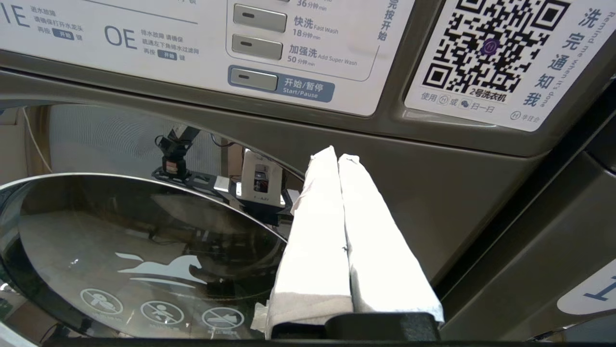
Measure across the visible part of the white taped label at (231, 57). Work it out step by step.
Physical size ≈ 20.3 cm
Edges: (45, 57), (393, 57)
Apparent size = 393 - 45 = 348 px
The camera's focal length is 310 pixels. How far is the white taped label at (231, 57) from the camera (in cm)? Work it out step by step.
Distance from the camera = focal length · physical size / apparent size = 310 · 20.3 / 348 = 18.1 cm
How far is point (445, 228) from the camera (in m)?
0.287
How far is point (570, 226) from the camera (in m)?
0.273
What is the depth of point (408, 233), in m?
0.291
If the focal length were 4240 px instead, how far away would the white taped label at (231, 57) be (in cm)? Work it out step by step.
Distance from the camera = focal length · physical size / apparent size = 4240 · 20.3 / 348 = 247.3 cm
